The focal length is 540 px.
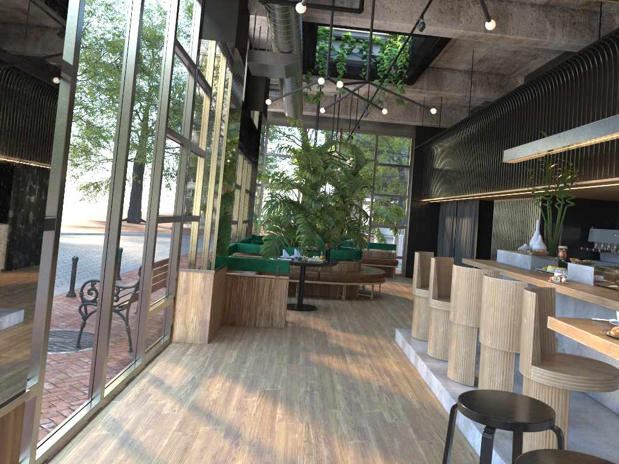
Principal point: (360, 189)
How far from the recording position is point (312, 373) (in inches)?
195

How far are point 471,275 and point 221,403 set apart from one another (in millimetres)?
2206

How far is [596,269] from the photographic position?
446 cm

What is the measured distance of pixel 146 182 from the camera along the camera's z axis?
14.9 ft

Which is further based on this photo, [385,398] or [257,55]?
[257,55]

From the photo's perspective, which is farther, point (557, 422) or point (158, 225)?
point (158, 225)

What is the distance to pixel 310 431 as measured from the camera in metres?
3.62

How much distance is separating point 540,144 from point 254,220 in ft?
19.2

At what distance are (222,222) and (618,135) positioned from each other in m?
4.11

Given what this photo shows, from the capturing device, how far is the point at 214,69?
19.2ft

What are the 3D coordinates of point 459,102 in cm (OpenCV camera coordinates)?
(239, -211, 1304)

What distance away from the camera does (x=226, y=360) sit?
203 inches

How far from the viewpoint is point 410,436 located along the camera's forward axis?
367 cm

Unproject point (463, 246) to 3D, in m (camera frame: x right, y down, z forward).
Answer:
(2.24, 1.25, 11.70)

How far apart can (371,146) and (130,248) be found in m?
10.4

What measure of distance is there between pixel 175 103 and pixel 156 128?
2.14 feet

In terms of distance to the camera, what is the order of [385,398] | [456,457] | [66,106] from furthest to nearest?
[385,398], [456,457], [66,106]

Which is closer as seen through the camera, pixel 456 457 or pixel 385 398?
pixel 456 457

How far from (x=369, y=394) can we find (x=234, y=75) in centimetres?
368

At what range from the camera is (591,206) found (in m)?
8.24

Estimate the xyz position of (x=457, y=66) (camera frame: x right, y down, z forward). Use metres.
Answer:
(1.83, -2.31, 10.11)

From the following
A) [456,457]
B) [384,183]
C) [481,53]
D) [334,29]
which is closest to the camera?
[456,457]

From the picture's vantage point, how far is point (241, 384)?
4.48m
